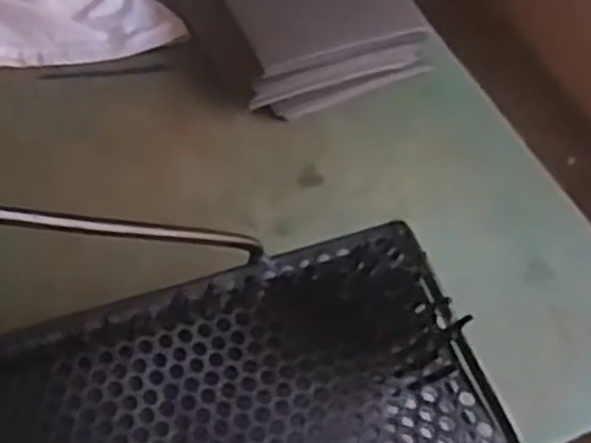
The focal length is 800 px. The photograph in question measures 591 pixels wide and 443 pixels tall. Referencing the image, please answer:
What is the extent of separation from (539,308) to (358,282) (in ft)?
0.677

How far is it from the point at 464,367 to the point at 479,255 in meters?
0.187

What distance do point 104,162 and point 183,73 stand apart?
0.109 m

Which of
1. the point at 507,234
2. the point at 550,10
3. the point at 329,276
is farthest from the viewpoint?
the point at 550,10

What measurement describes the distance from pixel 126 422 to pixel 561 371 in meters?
0.334

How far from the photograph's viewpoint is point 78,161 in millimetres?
568

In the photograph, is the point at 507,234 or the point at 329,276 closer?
the point at 329,276

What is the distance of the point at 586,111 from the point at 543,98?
7.6 centimetres

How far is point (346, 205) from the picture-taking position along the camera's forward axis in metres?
0.625

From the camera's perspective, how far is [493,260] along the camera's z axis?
64.9cm

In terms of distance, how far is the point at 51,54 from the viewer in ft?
2.012

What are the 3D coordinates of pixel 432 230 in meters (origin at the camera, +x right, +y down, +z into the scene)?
(0.094, 0.007, 0.643)

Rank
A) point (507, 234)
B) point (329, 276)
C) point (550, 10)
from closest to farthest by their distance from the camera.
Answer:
1. point (329, 276)
2. point (507, 234)
3. point (550, 10)

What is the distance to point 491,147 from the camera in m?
0.684

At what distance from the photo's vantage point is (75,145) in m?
0.574

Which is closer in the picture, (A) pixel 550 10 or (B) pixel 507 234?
(B) pixel 507 234

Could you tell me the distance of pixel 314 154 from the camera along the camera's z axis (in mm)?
639

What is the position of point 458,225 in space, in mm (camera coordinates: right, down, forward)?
(113, 3, 651)

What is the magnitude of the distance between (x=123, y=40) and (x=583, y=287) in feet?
1.281

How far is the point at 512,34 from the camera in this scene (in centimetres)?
170.4

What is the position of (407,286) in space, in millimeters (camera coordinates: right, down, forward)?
(58, 37, 487)

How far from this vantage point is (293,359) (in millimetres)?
458
